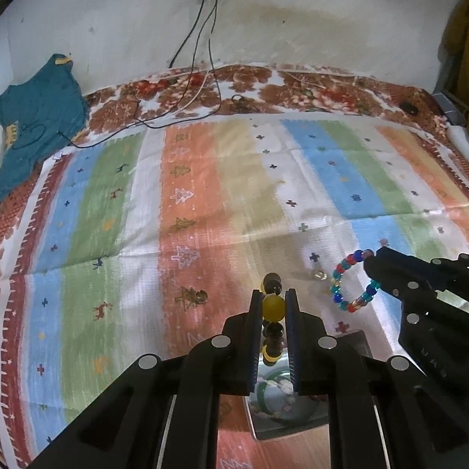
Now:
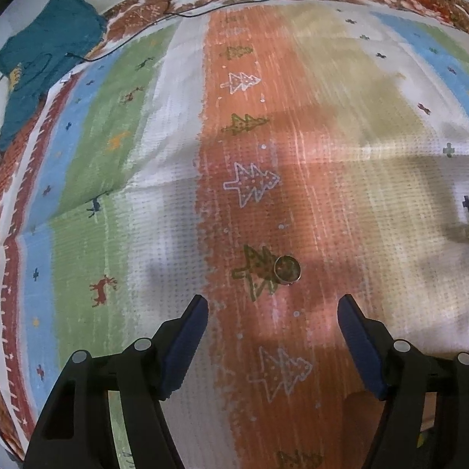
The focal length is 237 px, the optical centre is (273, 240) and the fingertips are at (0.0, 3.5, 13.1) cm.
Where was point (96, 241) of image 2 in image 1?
[98, 284]
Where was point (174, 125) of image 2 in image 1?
[144, 221]
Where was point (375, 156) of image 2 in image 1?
[252, 239]
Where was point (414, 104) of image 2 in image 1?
[283, 202]
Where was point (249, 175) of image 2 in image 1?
[184, 252]
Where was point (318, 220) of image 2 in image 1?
[217, 274]
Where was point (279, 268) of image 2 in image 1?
[198, 297]
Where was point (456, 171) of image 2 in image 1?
[307, 239]
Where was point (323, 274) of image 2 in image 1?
[219, 299]
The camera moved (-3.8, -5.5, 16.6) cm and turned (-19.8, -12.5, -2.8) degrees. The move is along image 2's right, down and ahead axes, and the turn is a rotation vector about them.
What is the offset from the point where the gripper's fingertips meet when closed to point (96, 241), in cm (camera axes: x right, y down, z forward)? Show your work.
Match in image 1: (98, 284)
Lens distortion: too large to triangulate
Depth by eye ≈ 16.7 cm
Right of the camera ≈ -15.7 cm
Down from the camera ≈ 0.1 cm
Offset = (right, down, depth) - fingertips = (-15.7, 0.1, 16.7) - (0.0, 3.5, 13.1) = (-15.7, -3.4, 3.6) cm
Would closing now pinch that exact spot? no
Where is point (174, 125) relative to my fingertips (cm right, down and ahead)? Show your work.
Match in image 1: (144, 221)
Lens distortion: too large to triangulate
Depth by eye ≈ 19.8 cm
Right of the camera ≈ -9.6 cm
Down from the camera ≈ -11.3 cm
Offset = (right, down, depth) - fingertips = (-9.6, -11.3, 19.8) - (0.0, 3.5, 13.1) = (-9.6, -14.8, 6.7) cm
Would closing now pinch that exact spot? no
